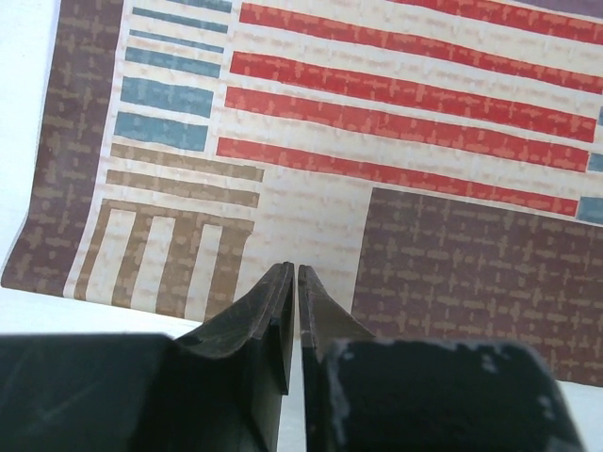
(1) At what distance from the camera does point column 332, row 85 appear, in mm? A rough figure will do.
Solution: 184 mm
(2) How far away does point column 427, row 153 sit from the point where this was shot, in mm? A rough figure will do.
Solution: 189 mm
(3) Estimate the camera's range to point column 248, row 22. Report lengths in mm. A rough figure will do.
Solution: 180 mm
(4) Say how far point column 332, row 85 is from point column 32, row 56. Report lengths in mm. A rough figure will do.
Solution: 147 mm
(5) How far is point column 372, row 285 from where the picture was taken, in mm? A rough figure will do.
Solution: 193 mm
(6) Compute the depth of point column 522, row 239 in camera coordinates. Report lengths in mm. A rough figure will do.
Solution: 193 mm
(7) What's the distance to point column 391, row 217 from the camera position, in mm? A rough figure will do.
Solution: 191 mm
(8) how far apart point column 522, row 239 and point column 427, row 153
Report lengths in mm. A rough figure will do.
Solution: 70 mm
